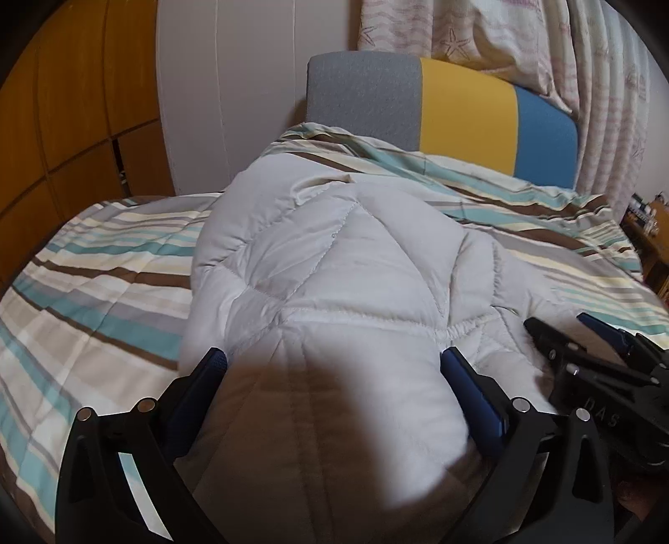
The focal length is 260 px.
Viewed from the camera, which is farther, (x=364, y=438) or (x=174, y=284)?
(x=174, y=284)

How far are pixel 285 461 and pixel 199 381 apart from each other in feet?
0.14

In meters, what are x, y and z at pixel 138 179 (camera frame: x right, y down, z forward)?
(-1.015, -0.492, 1.001)

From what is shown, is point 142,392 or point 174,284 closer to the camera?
point 142,392

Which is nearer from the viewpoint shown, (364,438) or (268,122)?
(364,438)

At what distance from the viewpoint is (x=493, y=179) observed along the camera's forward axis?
0.72 meters

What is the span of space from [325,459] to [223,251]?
11.9cm

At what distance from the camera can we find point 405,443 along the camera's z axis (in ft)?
0.20

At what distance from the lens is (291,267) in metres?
0.11

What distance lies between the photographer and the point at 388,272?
0.364 feet

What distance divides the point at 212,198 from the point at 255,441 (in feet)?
1.28

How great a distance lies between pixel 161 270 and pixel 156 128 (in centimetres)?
137.9

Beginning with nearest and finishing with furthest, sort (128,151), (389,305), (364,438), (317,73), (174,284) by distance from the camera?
(364,438), (389,305), (174,284), (317,73), (128,151)

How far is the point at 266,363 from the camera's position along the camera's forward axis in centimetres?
8.7

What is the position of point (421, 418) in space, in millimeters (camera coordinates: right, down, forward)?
(28, 46, 70)

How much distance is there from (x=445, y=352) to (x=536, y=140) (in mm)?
1054

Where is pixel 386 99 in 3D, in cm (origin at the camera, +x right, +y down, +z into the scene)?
(16.7, -55.7, 69.4)

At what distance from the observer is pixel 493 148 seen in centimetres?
70.6

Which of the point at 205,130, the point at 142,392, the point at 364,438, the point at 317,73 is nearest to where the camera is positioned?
the point at 364,438

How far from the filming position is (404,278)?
4.45 inches

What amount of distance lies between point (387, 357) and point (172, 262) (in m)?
0.27

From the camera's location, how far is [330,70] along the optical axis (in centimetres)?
67.3

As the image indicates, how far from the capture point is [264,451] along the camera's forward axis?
6.1 cm
